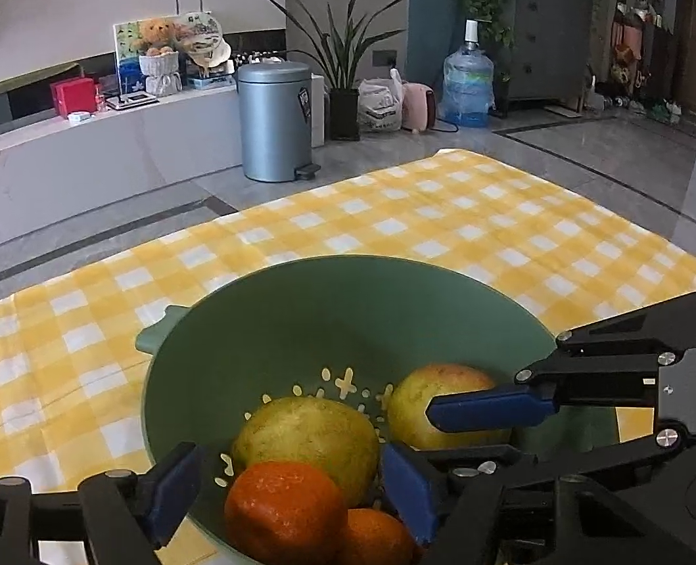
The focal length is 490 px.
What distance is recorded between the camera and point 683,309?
0.158 metres

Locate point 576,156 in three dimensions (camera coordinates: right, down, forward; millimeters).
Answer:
(1176, -664, 2275)

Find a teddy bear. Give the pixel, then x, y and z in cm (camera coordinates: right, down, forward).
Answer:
[157, 37], at (-65.1, -90.5, 151.8)

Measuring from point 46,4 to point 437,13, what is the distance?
1.998m

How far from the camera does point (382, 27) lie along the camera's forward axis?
2.257 metres

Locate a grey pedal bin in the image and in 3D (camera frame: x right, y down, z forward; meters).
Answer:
(275, 119), at (-0.227, -0.539, 1.535)

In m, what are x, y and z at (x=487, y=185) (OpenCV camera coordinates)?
(0.180, -0.126, 0.608)

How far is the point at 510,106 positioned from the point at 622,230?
280.0 cm

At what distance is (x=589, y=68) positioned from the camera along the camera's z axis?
10.854ft

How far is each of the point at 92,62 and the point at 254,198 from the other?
0.807 m

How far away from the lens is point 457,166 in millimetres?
660

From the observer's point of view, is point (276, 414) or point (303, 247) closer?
point (276, 414)

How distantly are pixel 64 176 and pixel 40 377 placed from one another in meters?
1.312

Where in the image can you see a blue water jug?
(468, 76)

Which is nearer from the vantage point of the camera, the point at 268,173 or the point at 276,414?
the point at 276,414

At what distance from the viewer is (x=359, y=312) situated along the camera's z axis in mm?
290

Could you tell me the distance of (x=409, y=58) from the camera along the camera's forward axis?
2.473 metres

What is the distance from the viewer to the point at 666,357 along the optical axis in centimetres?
14.1

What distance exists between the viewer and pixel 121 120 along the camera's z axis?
1.395 meters

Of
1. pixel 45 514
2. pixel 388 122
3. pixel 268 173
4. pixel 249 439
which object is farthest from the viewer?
pixel 388 122
